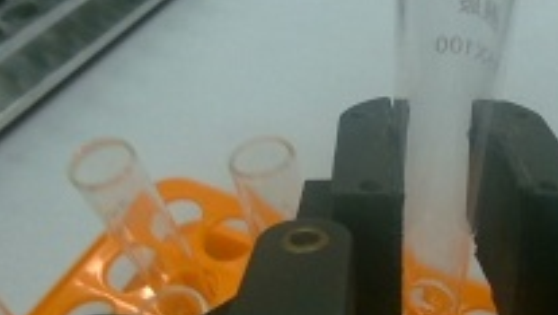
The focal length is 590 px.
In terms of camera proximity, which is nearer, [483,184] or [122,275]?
[483,184]

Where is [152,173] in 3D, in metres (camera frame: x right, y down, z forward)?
(-0.059, 0.008, 0.299)

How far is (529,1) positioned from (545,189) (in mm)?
316

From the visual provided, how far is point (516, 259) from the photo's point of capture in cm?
7.8

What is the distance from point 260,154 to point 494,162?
6.4cm

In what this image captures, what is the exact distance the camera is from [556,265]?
77mm

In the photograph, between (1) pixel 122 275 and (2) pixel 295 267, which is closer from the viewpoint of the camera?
(2) pixel 295 267

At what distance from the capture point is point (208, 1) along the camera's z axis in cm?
39.4

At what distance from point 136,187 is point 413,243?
75mm

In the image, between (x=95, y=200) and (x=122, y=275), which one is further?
(x=122, y=275)

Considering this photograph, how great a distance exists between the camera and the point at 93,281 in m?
0.202

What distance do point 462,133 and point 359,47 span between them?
0.269 m

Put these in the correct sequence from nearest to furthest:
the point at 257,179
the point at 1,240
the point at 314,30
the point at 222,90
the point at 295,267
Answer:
1. the point at 295,267
2. the point at 257,179
3. the point at 1,240
4. the point at 222,90
5. the point at 314,30

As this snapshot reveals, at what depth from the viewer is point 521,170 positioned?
0.079 meters

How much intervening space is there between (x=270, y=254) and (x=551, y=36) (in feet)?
1.010

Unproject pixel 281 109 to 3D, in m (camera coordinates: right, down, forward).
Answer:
(0.003, -0.026, 0.315)

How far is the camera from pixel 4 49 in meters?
0.314

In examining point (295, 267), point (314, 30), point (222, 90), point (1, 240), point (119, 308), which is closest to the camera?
point (295, 267)

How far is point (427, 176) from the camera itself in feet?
0.280

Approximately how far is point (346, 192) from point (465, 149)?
0.061 feet

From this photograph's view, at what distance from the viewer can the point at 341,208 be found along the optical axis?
7.9cm

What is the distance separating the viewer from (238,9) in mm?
384

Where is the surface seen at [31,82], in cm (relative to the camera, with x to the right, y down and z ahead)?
(-12.7, -4.0, 33.6)
